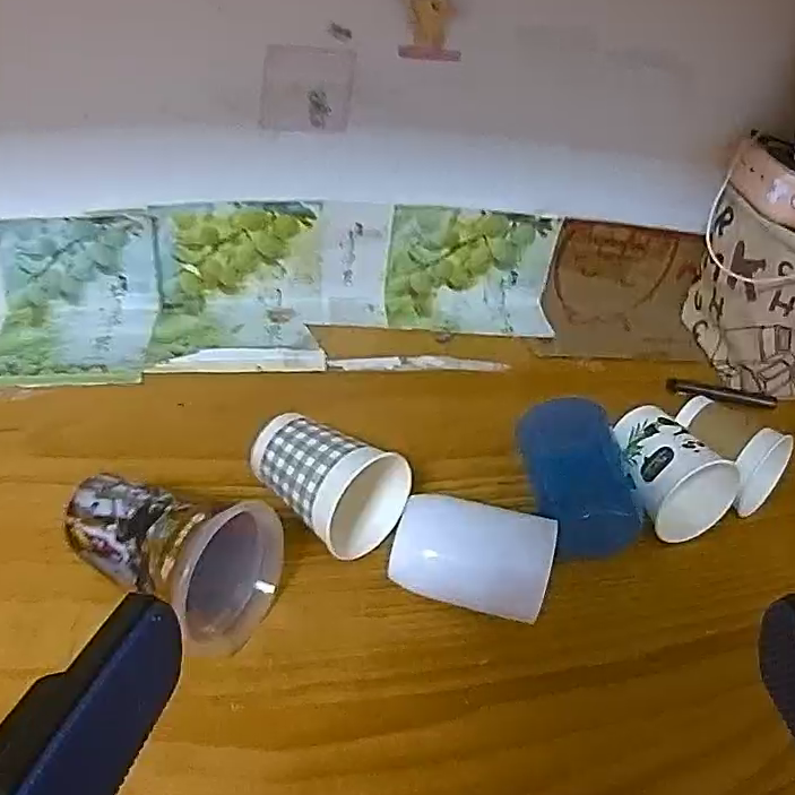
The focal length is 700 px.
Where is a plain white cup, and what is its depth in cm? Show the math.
Pixel: (473, 554)
Edge pixels: (392, 537), (551, 574)
Span in pixels = sqrt((551 - 392)**2 + (574 - 537)**2) = 163 px
Actual span ~ 9.0 cm
Depth = focal length * actual span / span in pixels = 700 * 9.0 / 163 = 38.7 cm
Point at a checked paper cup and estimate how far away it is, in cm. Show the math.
Pixel: (333, 481)
Edge pixels: (307, 527), (345, 435)
Span in pixels = sqrt((345 - 307)**2 + (527 - 435)**2) = 100 px
Actual span ~ 5.8 cm
Depth = focal length * actual span / span in pixels = 700 * 5.8 / 100 = 40.6 cm
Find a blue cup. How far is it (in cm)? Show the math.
Pixel: (575, 475)
Edge pixels: (552, 398), (605, 558)
Span in pixels = sqrt((605 - 552)**2 + (558 - 398)**2) = 169 px
Actual span ~ 11.6 cm
Depth = focal length * actual span / span in pixels = 700 * 11.6 / 169 = 48.0 cm
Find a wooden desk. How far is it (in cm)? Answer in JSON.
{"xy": [461, 753], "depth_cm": 33.2}
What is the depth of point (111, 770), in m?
0.079
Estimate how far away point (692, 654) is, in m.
0.399
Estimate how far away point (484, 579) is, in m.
0.373
